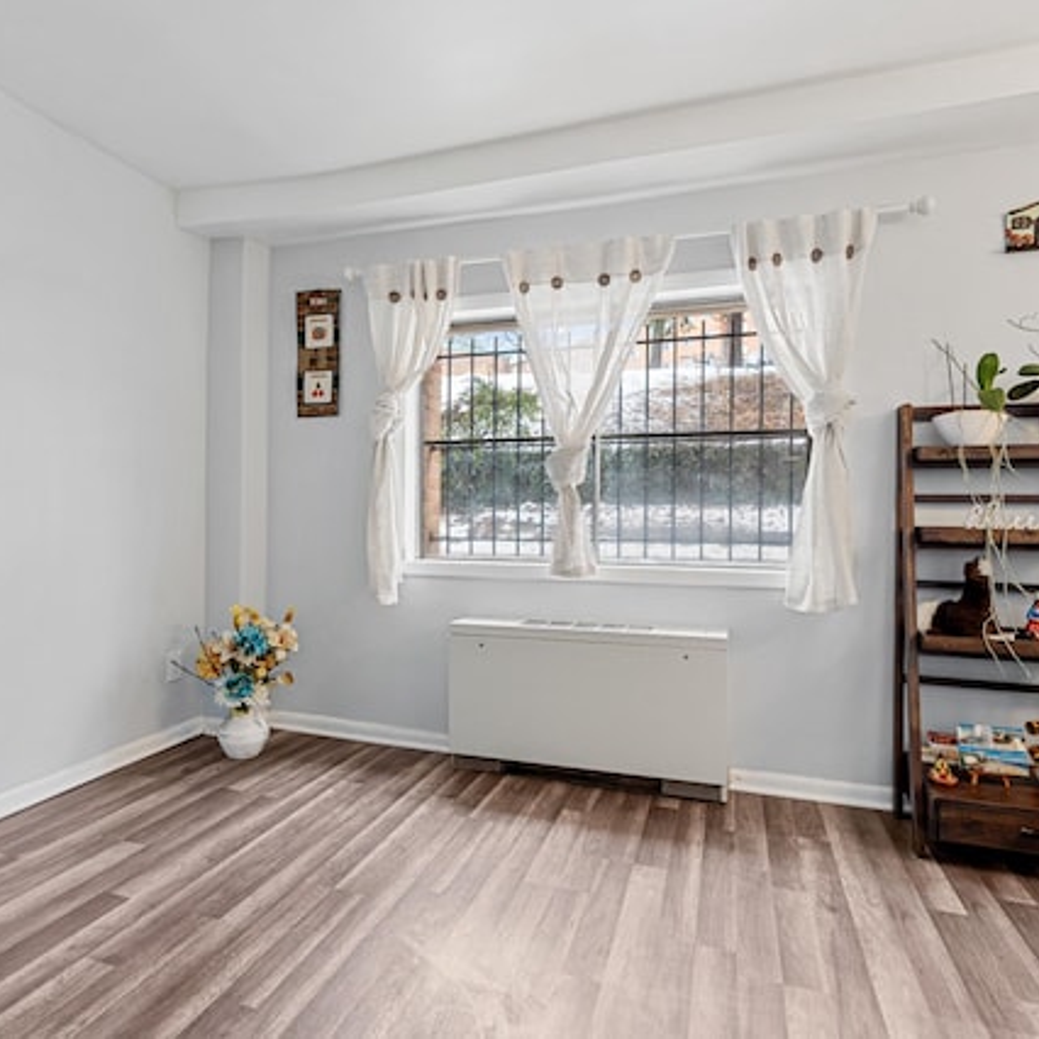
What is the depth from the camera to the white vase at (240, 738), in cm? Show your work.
Edges: (217, 734), (270, 734)
Real span across the line of sight: about 24.7 cm
Span in the image = 270 - 217 = 53 px
Focal length: about 730 px
Distance = focal length * real span / span in the image = 730 * 24.7 / 53 = 340.2 cm
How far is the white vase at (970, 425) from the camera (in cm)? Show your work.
Edges: (932, 423), (1008, 421)
Real span across the line of sight: about 26.5 cm
Span in the image = sqrt((1008 - 932)^2 + (423 - 421)^2) = 76 px
Distance = focal length * real span / span in the image = 730 * 26.5 / 76 = 254.5 cm
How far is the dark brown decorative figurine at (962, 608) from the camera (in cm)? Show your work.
Edges: (981, 558), (942, 635)
Real span across the line of sight: about 30.3 cm
Span in the image = sqrt((981 - 942)^2 + (635 - 558)^2) = 86 px
Distance = focal length * real span / span in the image = 730 * 30.3 / 86 = 257.2 cm
